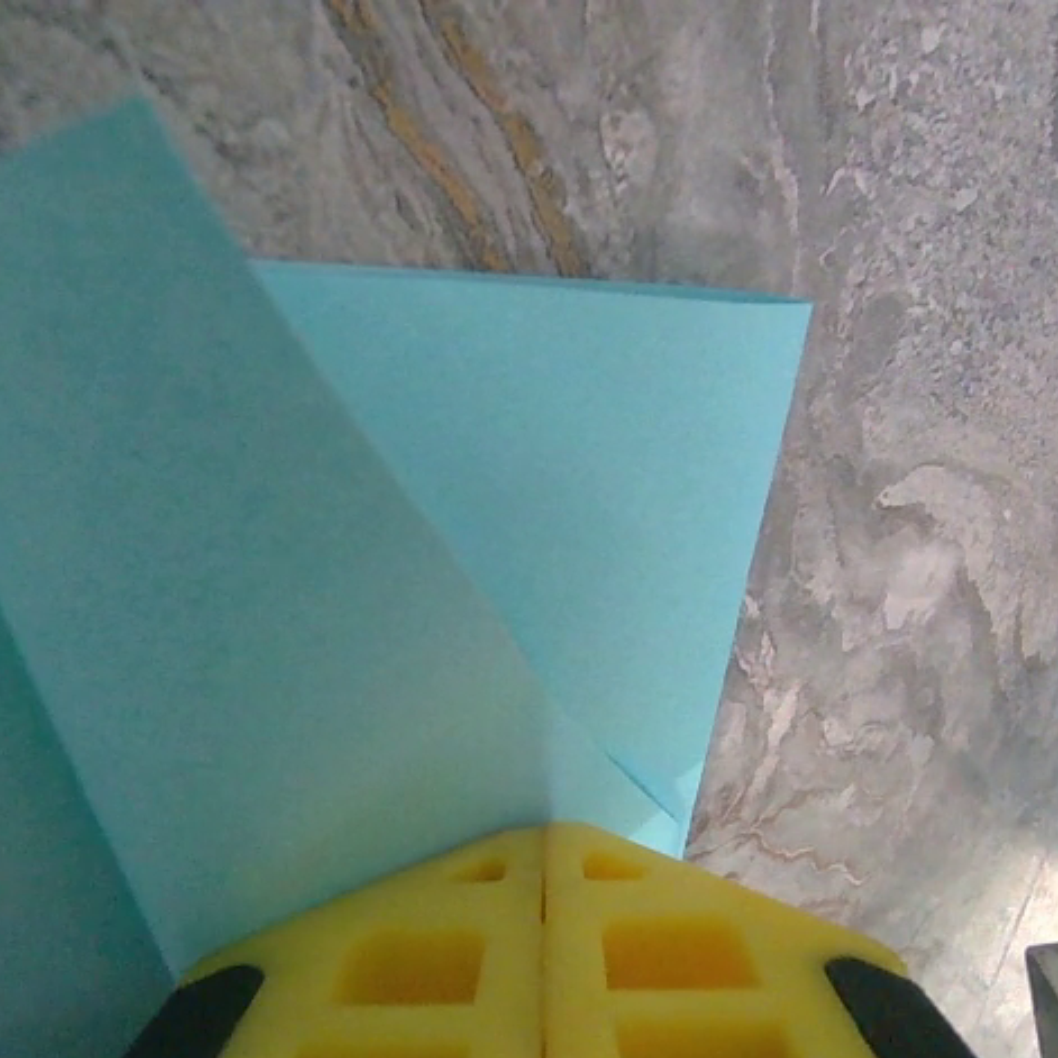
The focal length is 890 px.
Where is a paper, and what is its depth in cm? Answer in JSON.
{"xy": [356, 560], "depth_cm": 6.4}
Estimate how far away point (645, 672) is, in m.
0.092
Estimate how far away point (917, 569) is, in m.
0.139
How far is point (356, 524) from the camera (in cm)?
6.3
